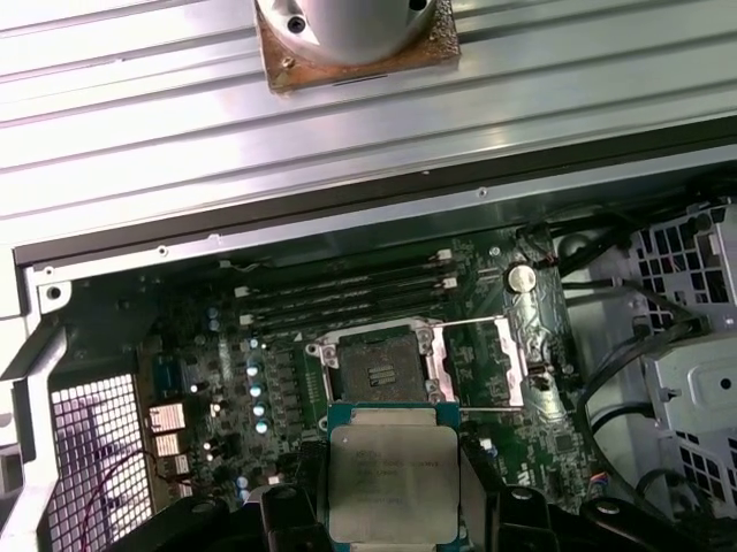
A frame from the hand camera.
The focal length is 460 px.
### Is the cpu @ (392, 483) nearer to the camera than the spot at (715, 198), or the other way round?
Pretty sure it's the cpu @ (392, 483).

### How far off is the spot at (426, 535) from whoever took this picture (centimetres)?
Roughly 14.9 centimetres.

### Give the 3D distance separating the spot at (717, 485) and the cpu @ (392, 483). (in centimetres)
Straight line: 27.6 centimetres.

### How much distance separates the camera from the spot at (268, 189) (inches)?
Depth: 14.3 inches.

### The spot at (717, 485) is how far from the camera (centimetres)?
Somewhere near 29.8 centimetres.

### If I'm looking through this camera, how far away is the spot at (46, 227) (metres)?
Around 0.360 metres.

